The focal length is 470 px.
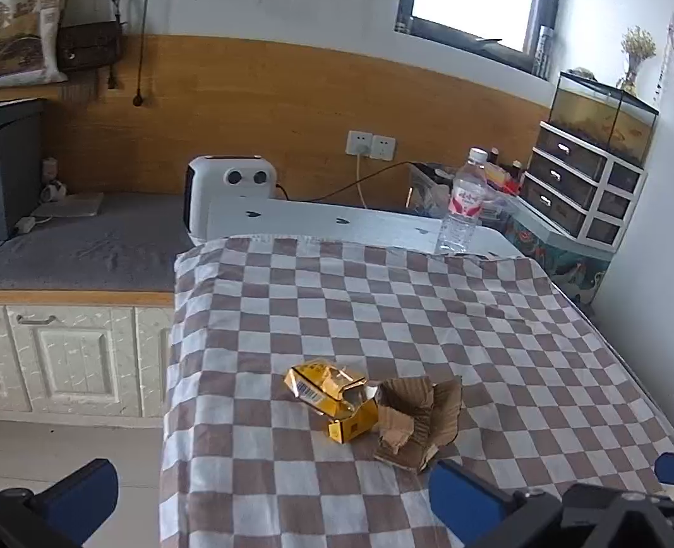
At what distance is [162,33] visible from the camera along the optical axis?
4.121ft

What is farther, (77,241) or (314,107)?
(314,107)

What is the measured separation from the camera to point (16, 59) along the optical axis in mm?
1063

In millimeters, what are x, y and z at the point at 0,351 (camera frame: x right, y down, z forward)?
(-892, 177, 1016)

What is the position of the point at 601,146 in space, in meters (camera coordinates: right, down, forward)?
(0.773, -0.395, 1.189)

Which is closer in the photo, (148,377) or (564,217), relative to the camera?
(148,377)

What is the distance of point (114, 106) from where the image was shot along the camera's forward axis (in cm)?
131.8

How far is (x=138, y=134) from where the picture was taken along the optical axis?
4.546 ft

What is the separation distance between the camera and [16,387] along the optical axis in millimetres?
1083

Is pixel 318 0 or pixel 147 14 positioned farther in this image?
pixel 318 0

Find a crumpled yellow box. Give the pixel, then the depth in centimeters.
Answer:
(330, 399), 45.9 centimeters

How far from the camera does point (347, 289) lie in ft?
2.312

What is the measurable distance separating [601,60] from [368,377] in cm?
147.5

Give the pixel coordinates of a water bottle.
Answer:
(461, 203)

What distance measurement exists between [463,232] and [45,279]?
3.005 feet

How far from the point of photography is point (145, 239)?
3.914ft

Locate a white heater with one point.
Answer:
[234,190]

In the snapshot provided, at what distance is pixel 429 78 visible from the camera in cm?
152.6

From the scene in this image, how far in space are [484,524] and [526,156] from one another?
6.098ft

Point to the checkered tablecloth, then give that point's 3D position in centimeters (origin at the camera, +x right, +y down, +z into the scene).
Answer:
(401, 310), at (9.4, 5.2, 68.0)

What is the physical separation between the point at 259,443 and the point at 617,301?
1.339 meters
